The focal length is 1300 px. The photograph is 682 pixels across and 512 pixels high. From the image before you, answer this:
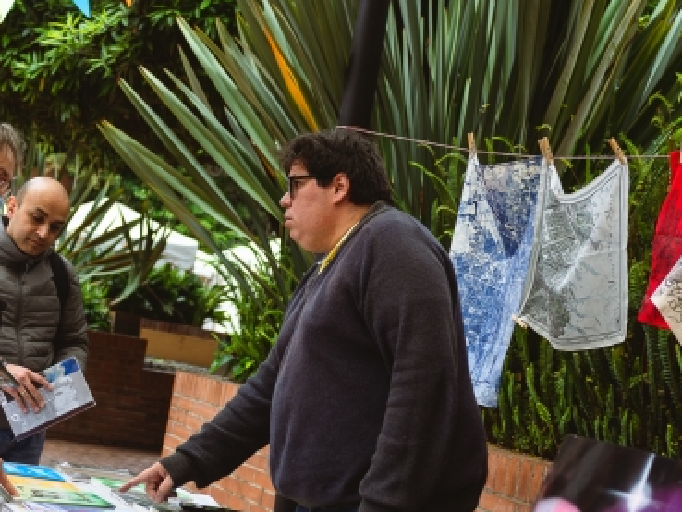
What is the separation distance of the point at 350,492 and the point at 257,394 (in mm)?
761

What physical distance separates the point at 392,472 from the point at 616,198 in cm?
165

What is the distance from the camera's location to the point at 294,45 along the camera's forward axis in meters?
6.35

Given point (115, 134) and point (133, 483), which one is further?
point (115, 134)

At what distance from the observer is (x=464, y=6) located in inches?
254

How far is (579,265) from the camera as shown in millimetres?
4338

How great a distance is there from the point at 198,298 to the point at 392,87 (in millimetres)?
9801

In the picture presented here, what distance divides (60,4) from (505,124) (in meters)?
7.55

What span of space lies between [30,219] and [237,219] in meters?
1.94

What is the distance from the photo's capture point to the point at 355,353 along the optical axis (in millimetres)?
3169

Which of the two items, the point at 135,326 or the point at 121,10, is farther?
the point at 135,326

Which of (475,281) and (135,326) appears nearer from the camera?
(475,281)

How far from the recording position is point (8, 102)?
1294 centimetres

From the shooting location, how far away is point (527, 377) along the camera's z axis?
204 inches

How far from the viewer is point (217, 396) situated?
26.1 ft

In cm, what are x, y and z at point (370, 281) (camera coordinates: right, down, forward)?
(7, 6, 309)

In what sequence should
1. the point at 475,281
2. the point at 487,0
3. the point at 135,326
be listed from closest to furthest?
the point at 475,281 → the point at 487,0 → the point at 135,326

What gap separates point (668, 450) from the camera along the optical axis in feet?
15.2

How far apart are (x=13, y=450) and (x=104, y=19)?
23.3ft

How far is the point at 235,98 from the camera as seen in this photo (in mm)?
6995

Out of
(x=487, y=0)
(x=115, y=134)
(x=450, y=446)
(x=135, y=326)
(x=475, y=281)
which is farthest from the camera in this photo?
(x=135, y=326)

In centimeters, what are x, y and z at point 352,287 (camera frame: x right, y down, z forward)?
(3, 8, 315)

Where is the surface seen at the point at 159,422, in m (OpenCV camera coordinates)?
(-1.95, 1.79, 14.01)
